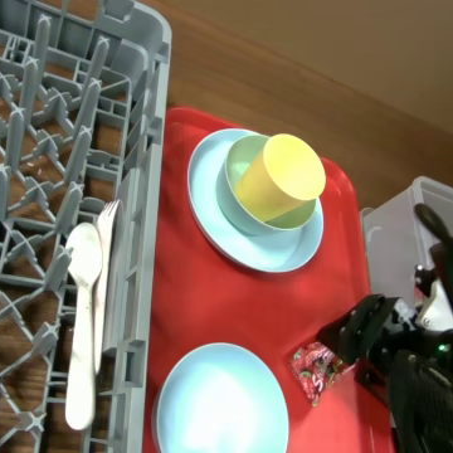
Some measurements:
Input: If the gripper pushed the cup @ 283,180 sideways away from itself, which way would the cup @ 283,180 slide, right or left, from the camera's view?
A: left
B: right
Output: B
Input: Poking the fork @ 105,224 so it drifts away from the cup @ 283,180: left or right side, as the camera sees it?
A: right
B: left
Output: A
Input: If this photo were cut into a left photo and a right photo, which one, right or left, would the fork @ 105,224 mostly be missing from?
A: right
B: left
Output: A
